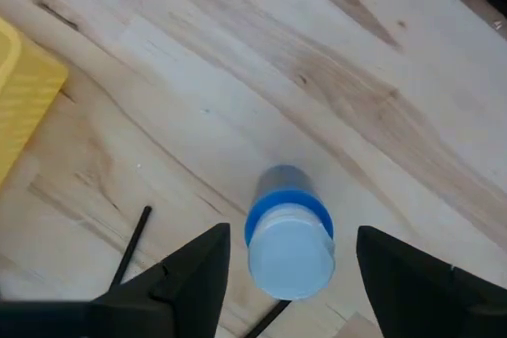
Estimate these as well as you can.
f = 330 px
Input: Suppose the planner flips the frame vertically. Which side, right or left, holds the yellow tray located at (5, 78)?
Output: left
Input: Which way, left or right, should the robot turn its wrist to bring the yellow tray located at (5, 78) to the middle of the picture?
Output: left
